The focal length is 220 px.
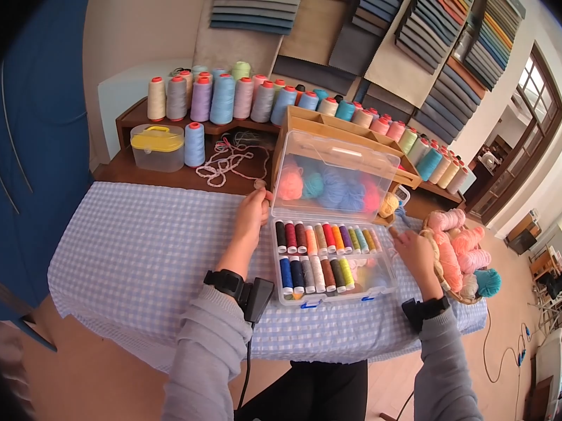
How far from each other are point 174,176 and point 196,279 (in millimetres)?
259

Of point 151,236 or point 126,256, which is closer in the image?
point 126,256

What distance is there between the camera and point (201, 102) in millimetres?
438

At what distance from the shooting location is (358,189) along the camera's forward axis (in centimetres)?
47.5

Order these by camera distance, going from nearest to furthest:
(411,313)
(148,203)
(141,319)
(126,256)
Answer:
(141,319) < (126,256) < (411,313) < (148,203)

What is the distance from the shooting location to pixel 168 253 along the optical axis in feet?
1.124

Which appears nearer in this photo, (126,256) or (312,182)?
(126,256)

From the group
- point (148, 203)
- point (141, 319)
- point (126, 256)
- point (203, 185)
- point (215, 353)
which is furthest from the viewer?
point (203, 185)

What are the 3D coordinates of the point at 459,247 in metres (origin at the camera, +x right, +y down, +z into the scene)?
(0.455, 0.090, 0.407)

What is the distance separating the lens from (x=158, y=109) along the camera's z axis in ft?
1.381

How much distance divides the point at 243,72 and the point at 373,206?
1.508ft

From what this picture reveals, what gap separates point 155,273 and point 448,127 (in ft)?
3.103

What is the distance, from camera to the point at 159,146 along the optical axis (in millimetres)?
414

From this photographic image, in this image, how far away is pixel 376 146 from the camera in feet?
1.531

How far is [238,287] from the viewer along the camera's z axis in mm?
294

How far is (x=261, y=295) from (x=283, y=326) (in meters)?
0.069

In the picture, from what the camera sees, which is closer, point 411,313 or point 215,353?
point 215,353

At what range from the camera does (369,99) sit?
0.569 meters

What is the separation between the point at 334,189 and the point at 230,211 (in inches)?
8.82

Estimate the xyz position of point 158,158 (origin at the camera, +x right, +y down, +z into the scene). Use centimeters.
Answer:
(-29.4, -12.5, 44.8)

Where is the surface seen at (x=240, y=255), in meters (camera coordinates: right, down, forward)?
(-0.062, 0.068, 0.319)

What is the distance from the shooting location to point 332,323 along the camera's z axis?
32.7cm

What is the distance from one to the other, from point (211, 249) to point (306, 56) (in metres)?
0.523
